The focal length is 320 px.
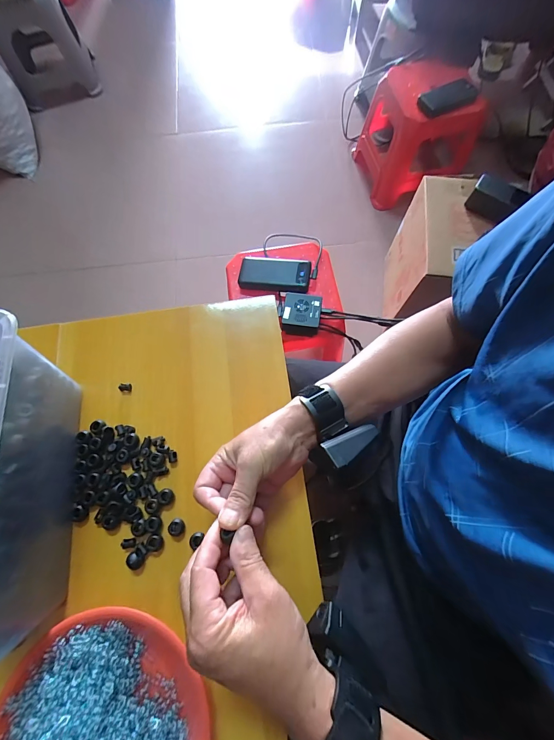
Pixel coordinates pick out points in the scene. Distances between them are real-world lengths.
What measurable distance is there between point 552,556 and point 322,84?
157.4 cm

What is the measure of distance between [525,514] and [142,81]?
1.866m

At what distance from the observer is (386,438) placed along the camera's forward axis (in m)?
0.451

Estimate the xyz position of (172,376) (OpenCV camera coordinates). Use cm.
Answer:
(-13.5, 0.9, 41.4)

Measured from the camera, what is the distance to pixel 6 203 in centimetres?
104.3

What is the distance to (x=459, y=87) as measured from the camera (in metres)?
0.806

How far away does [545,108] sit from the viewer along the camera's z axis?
3.453ft

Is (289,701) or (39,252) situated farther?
(39,252)

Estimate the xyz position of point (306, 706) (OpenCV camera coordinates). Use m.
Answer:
(0.020, 0.224, 0.213)

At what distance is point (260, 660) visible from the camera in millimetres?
216

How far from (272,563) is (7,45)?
66.75 inches

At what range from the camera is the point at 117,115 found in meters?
1.036

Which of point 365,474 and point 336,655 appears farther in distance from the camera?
point 365,474

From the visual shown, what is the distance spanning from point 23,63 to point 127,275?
2.763ft

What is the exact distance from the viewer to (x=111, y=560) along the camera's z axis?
0.349m

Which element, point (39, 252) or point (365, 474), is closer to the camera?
point (365, 474)

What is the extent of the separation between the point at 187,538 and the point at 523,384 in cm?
35.1

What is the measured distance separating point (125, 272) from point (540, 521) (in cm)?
111.0

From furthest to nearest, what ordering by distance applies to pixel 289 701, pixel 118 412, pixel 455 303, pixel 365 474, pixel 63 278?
1. pixel 63 278
2. pixel 365 474
3. pixel 118 412
4. pixel 455 303
5. pixel 289 701

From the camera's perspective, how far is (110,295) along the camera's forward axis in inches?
41.26

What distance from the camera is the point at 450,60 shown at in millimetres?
972

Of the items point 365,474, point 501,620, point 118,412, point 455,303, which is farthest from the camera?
point 365,474

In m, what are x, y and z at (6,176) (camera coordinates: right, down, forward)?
(-0.943, -0.672, 1.113)
